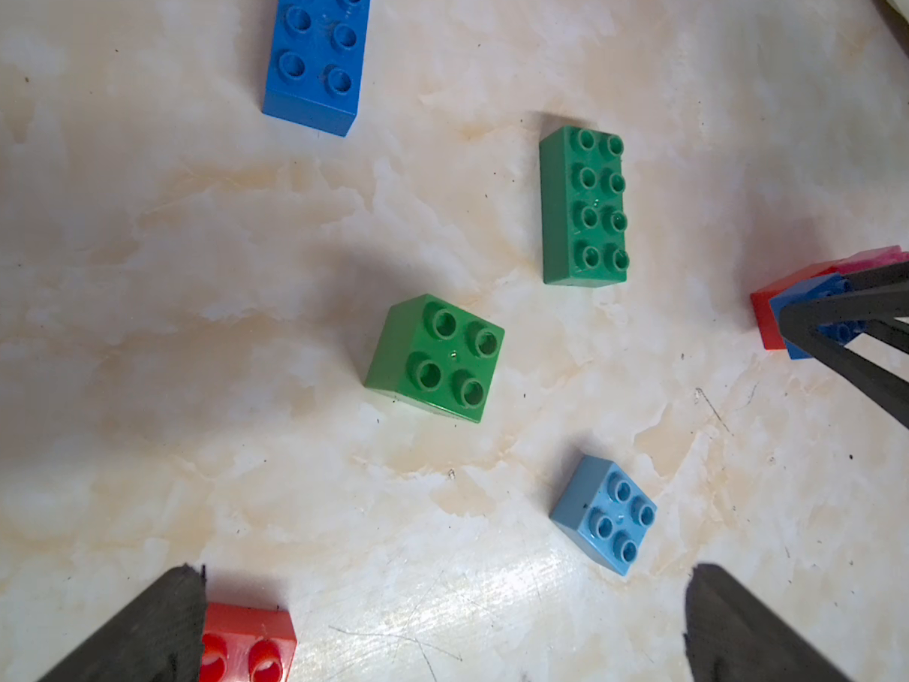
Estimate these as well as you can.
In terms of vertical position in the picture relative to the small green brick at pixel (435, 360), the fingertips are further down.
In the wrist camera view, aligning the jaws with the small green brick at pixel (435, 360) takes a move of 0.0 cm left and 0.5 cm up.
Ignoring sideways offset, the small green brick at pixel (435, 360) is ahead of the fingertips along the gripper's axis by 7.4 cm.
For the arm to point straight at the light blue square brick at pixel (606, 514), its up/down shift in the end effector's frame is 7.0 cm down.
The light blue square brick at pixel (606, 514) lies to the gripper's right.
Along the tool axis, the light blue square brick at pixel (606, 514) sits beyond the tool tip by 8.6 cm.
